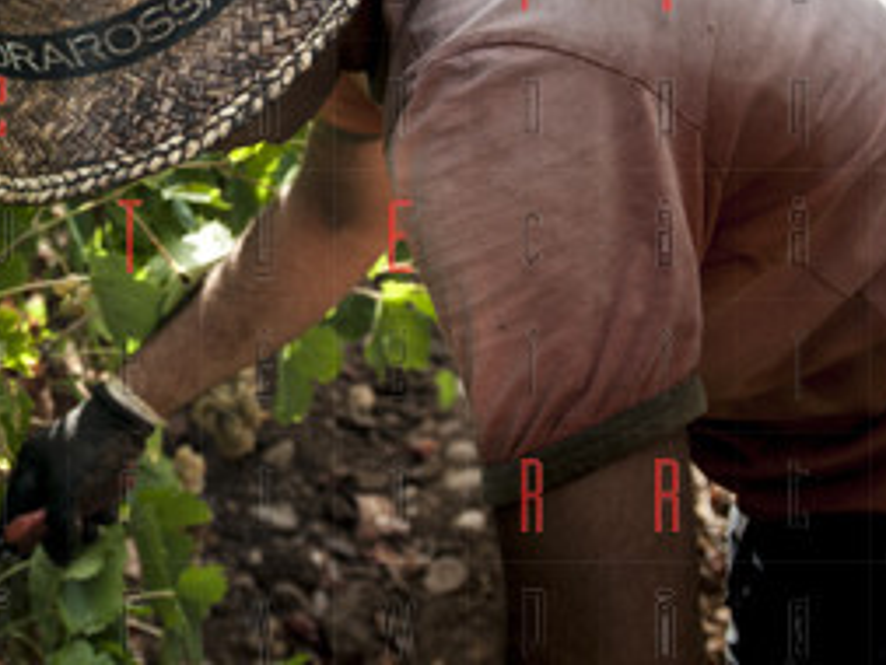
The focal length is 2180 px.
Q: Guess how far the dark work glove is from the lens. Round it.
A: Approx. 5 ft
